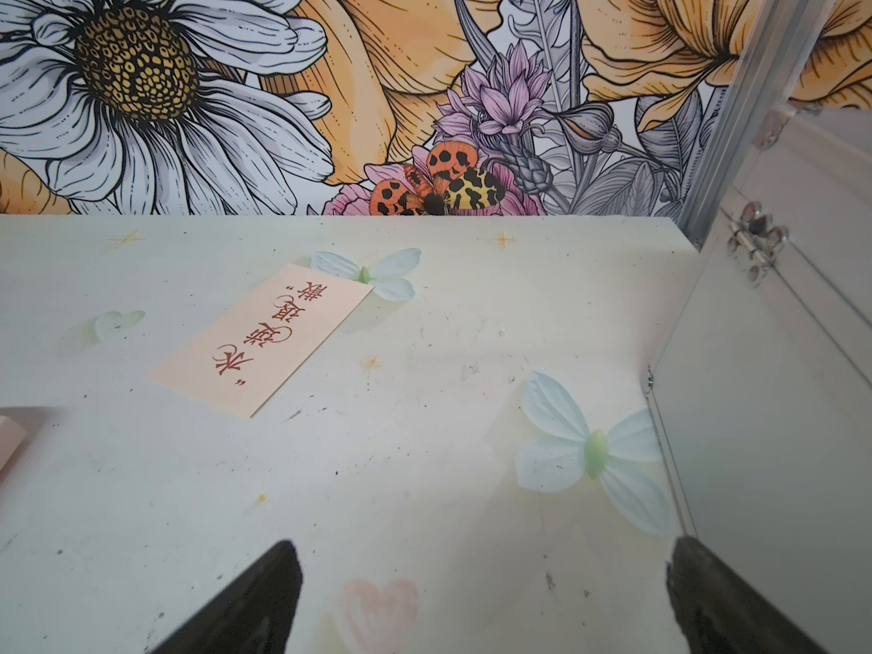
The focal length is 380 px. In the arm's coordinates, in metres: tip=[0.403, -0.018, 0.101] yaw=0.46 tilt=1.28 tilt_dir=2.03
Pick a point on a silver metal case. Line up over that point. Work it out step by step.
Silver metal case: at (858, 397)
Spot straight below the gripper: (482, 645)
Error right in the picture ≈ 0.103 m
Error up in the picture ≈ 0.033 m
Picture right, in the arm's axes = (cos(yaw), sin(yaw)) = (cos(0.46), sin(0.46)) = (0.896, 0.444)
Picture up, in the arm's axes = (-sin(yaw), cos(yaw)) = (-0.444, 0.896)
Move = error right · picture right + error up · picture up = 0.103 · (0.896, 0.444) + 0.033 · (-0.444, 0.896) = (0.078, 0.075) m
Target = tip + move = (0.403, -0.018) + (0.078, 0.075) = (0.481, 0.057) m
Length of the move = √(0.078² + 0.075²) = 0.108 m
Lined up before the move (within 0.02 m)? 0.108 ≥ 0.02, so no
